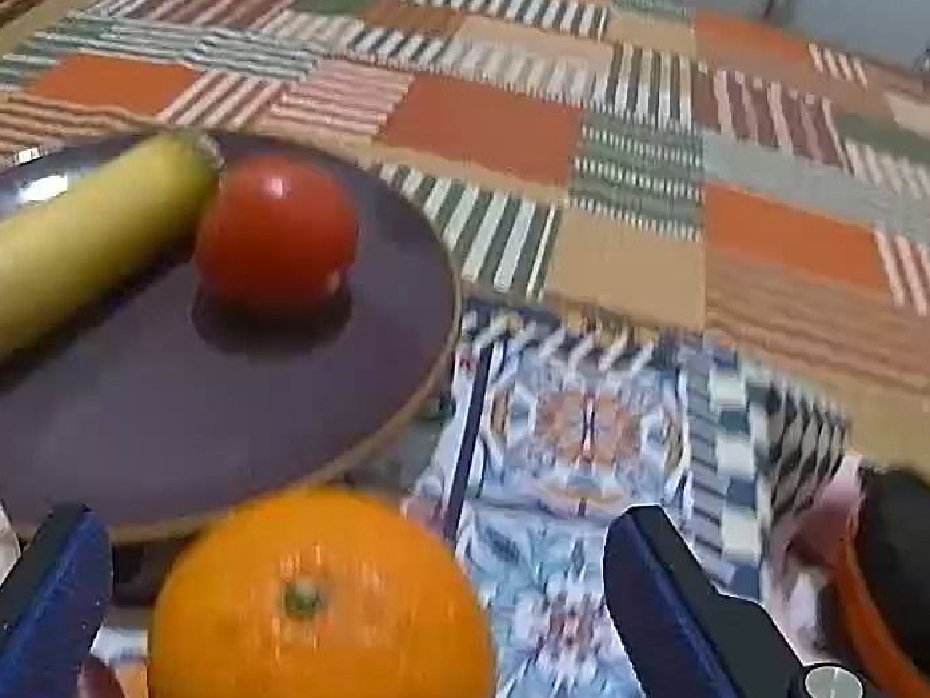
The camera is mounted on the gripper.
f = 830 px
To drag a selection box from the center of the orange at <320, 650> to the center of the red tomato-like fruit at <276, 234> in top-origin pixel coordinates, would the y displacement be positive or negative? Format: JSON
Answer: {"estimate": "negative"}
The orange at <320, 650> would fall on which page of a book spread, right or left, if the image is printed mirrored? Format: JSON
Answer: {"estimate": "right"}
